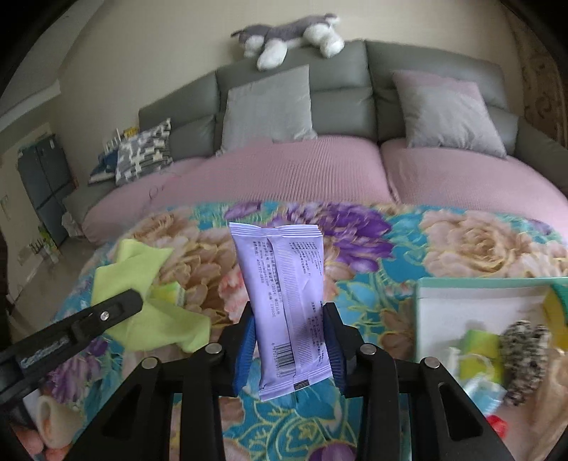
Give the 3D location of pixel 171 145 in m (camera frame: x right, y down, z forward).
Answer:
(-0.671, -0.610, 1.026)

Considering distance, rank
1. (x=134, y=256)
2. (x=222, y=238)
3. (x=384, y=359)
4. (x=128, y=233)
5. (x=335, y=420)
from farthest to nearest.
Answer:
(x=128, y=233), (x=222, y=238), (x=134, y=256), (x=335, y=420), (x=384, y=359)

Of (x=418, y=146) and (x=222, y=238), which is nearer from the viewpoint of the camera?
(x=222, y=238)

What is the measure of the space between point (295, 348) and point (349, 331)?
0.037 metres

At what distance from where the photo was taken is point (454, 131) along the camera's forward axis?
0.464 metres

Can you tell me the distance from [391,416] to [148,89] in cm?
199.2

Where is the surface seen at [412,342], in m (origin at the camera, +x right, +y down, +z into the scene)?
(0.111, 0.082, 0.160)

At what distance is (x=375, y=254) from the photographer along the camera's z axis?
0.250 metres

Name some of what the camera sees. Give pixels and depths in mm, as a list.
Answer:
- purple packet (286, 301): 112 mm
- pink sofa cover (284, 174): 492 mm

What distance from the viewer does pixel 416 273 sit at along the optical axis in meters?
0.213

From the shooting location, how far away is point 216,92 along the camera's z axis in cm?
94.5

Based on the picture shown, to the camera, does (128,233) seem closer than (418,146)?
Yes

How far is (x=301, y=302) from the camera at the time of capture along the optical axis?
0.114m

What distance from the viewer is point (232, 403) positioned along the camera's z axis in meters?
0.150

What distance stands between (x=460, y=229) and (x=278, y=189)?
348 mm

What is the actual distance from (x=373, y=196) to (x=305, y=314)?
34.8cm

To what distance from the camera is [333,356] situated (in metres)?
0.086

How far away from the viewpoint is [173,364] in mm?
69
